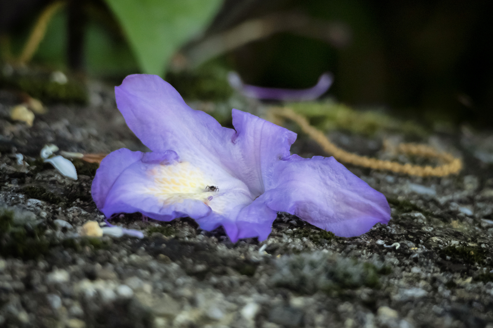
The tan string-like root at 375,162 lies at roughly 14.9 centimeters from the camera.
The small white debris at 63,166 and the purple flower at 225,170 are 3.5 centimeters apart.
